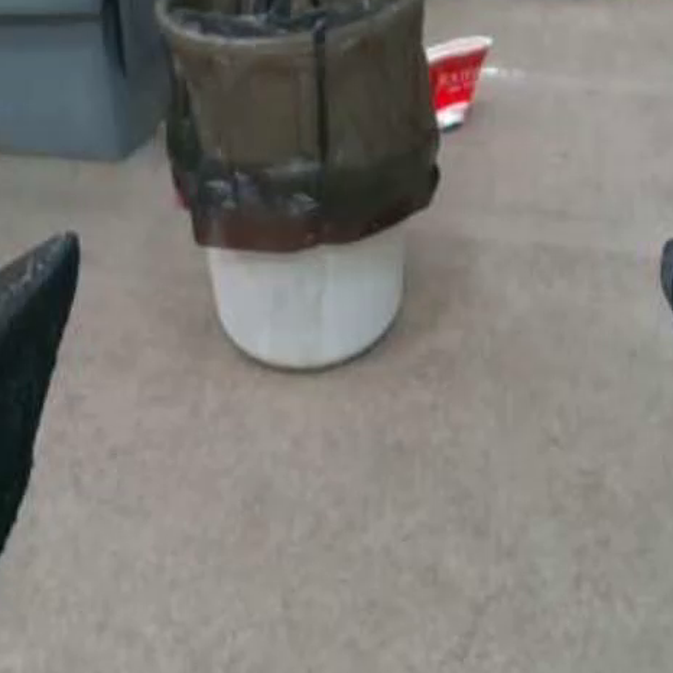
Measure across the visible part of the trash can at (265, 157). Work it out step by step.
Actual span ≈ 23.3 cm
Edges: (171, 166), (437, 142)
Apparent span = √((437 − 171)² + (166 − 142)²) = 267 px
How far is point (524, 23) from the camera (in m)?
1.317
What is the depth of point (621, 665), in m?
0.438
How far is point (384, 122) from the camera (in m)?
0.574
